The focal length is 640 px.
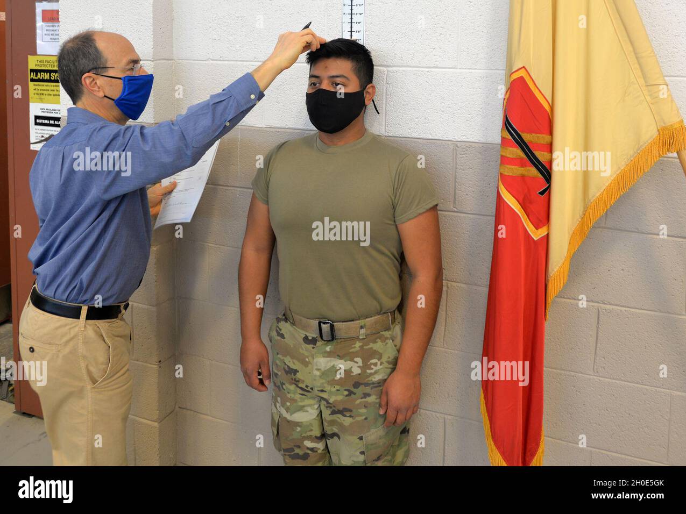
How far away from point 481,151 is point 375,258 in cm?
47

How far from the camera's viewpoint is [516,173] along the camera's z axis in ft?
5.82

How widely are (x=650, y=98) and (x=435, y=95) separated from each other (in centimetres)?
61

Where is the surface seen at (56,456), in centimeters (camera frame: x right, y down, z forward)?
(-89, 62, 198)

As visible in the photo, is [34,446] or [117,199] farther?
[34,446]

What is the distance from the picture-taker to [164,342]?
2.49 m

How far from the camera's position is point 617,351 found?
1909 millimetres

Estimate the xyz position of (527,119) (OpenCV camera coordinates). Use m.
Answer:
(0.50, -0.37, 1.74)

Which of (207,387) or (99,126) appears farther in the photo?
(207,387)

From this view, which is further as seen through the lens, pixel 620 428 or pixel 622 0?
pixel 620 428

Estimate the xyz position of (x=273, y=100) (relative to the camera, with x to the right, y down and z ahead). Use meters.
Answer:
(-0.24, -0.54, 2.22)

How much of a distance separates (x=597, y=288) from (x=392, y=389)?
0.68 metres

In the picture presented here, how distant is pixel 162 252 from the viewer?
95.1 inches

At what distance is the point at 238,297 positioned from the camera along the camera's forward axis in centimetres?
233

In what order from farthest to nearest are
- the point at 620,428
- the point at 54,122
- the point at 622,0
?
the point at 54,122 → the point at 620,428 → the point at 622,0

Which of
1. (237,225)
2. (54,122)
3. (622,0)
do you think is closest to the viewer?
(622,0)

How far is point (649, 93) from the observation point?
164cm

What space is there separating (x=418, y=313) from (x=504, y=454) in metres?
0.47

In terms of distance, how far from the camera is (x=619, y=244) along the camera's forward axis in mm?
1861

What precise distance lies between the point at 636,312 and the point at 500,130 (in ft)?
2.18

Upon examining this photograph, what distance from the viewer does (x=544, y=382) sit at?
1.98 meters

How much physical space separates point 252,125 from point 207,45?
33cm

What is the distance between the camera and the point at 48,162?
1807 millimetres
